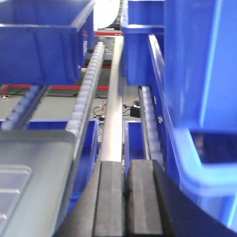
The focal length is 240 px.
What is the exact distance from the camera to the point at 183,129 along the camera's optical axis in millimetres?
250

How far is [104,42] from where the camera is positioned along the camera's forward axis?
3.641 feet

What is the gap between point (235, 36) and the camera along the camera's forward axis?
0.664 feet

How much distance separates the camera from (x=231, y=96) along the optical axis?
22.7cm

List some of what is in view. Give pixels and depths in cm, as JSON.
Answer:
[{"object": "steel rail", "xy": [112, 128], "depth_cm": 49.6}]

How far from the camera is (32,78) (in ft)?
2.286

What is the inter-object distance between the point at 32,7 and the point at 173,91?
2.806 feet

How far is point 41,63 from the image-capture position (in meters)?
0.671

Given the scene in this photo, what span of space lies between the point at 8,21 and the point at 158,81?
71.6cm

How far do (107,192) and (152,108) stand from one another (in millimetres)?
532

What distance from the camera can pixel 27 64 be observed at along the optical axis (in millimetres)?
673

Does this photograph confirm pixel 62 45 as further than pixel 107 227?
Yes

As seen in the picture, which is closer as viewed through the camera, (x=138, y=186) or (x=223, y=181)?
(x=138, y=186)

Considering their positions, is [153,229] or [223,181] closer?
[153,229]

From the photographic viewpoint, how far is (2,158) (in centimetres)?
43.8

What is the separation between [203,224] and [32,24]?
1.011 m

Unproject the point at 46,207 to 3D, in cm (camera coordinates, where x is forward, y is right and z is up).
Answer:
(35.8, -10.2, -12.6)

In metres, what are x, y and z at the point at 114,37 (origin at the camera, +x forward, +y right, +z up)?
(1.103, -0.019, 0.370)
